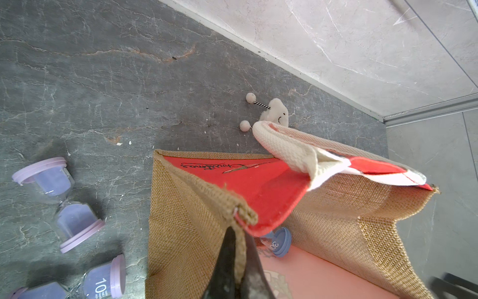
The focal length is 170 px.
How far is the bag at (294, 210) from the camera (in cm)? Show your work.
Real span ~ 31.9 cm
Opposite edges: (150, 210), (420, 210)
Span in the image = 420 - 150 = 270 px
Distance from the camera = focal length * real span / span in the image = 170 * 31.9 / 270 = 20.1 cm
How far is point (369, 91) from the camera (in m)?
0.535
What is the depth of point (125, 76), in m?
0.276
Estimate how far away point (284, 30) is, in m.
0.375
